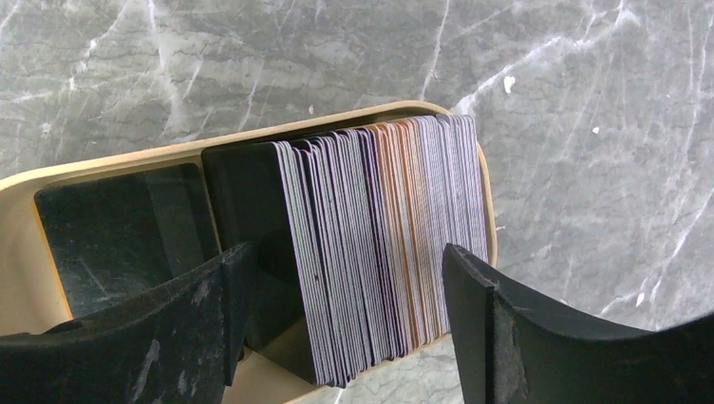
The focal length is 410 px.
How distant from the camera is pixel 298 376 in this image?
0.149 metres

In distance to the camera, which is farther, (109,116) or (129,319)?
(109,116)

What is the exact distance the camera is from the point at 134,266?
0.156 m

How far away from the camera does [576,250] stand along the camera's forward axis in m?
0.264

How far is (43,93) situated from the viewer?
150 mm

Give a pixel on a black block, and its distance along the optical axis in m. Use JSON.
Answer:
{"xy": [121, 228], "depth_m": 0.153}

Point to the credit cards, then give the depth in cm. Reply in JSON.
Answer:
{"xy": [383, 233], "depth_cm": 14.3}

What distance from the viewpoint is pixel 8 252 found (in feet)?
0.459

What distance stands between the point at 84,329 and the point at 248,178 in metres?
0.073

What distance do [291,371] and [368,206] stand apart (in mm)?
69

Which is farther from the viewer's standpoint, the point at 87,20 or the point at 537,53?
the point at 537,53

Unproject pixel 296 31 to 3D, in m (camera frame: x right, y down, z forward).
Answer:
(-0.026, -0.075, 0.181)

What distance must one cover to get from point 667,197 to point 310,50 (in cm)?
27.9

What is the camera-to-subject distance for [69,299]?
0.149m

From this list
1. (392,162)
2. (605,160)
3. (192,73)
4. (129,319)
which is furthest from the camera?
(605,160)

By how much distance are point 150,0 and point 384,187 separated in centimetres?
11.6

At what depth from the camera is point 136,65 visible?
0.524 ft

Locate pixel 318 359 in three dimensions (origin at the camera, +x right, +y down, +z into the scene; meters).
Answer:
(-0.013, 0.053, 0.137)

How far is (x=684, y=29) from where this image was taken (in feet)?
0.924
